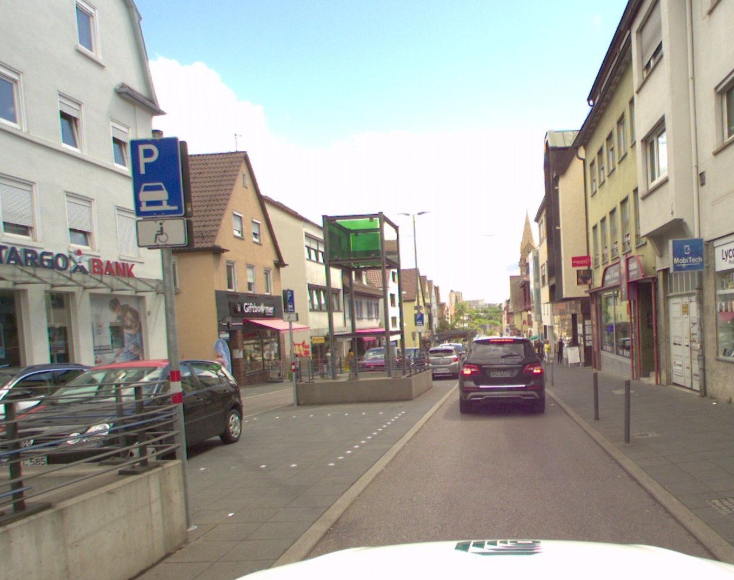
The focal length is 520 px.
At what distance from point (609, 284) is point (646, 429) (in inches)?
446

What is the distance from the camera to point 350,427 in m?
10.0

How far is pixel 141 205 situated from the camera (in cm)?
505

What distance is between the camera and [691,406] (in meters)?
8.95

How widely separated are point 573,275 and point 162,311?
18.6m

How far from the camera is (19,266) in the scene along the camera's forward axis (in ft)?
51.2

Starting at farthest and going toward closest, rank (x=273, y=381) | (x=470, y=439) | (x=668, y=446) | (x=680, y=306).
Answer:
(x=273, y=381) > (x=680, y=306) > (x=470, y=439) > (x=668, y=446)

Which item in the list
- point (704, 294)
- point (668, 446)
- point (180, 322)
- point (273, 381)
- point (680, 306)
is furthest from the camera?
point (273, 381)

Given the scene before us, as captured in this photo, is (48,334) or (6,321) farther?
(6,321)

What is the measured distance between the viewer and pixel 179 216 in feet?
16.2

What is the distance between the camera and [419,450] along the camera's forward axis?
24.6 feet

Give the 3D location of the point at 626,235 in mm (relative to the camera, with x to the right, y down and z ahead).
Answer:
(8920, -1935, 16778)

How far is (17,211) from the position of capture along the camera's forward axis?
54.9ft

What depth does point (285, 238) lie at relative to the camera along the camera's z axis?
37.5m

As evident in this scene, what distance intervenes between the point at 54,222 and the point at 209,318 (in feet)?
29.0

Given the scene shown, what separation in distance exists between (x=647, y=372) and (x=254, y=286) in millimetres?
20699

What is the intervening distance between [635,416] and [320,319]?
3130cm

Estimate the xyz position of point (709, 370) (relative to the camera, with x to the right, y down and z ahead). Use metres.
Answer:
(7.34, 1.64, 9.83)

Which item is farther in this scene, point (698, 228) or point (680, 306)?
point (680, 306)

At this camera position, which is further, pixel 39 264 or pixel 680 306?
pixel 39 264

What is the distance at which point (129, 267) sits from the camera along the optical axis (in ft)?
63.5

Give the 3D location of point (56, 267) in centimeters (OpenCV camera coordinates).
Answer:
(-794, -48, 1653)

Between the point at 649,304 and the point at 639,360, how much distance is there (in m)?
1.76
